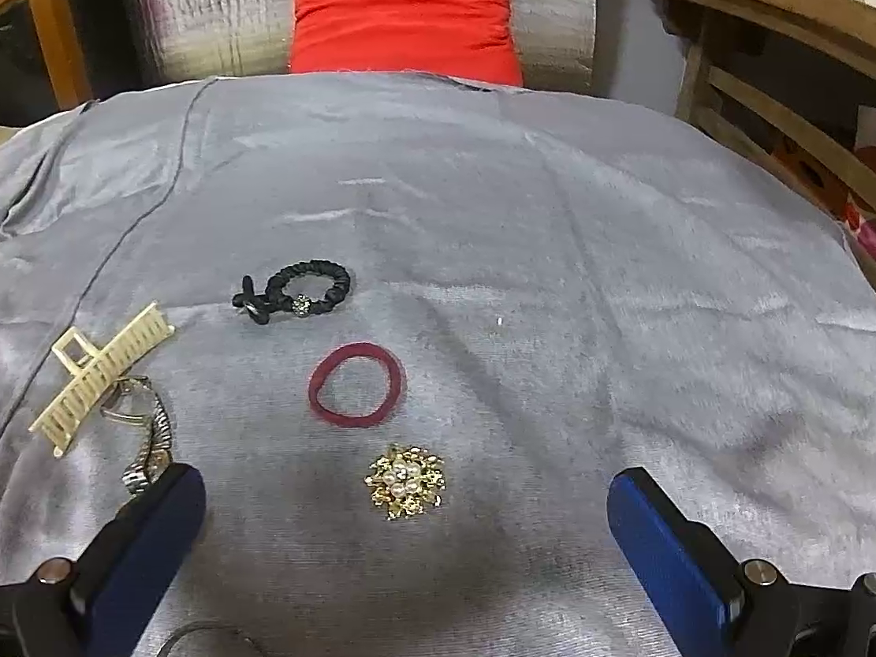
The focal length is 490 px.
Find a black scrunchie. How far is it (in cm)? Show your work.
Position in the image: (300, 290)
Edge pixels: (231, 303), (351, 280)
Size in pixels = √((351 - 231)² + (303 - 280)²) = 122 px
True size ≈ 8.4 cm
Distance = focal length · true size / size in pixels = 490 · 8.4 / 122 = 33.7 cm
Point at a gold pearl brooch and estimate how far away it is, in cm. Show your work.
Position in the image: (404, 480)
Edge pixels: (367, 486), (444, 476)
Size in pixels = √((444 - 367)² + (486 - 476)²) = 78 px
True size ≈ 3.7 cm
Distance = focal length · true size / size in pixels = 490 · 3.7 / 78 = 23.2 cm
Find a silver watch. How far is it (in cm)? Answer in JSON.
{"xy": [146, 442], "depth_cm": 25.4}
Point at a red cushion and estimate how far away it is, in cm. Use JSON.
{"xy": [402, 6], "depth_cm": 71.5}
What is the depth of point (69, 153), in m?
0.562
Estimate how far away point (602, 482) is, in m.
0.210
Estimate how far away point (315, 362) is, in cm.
28.7
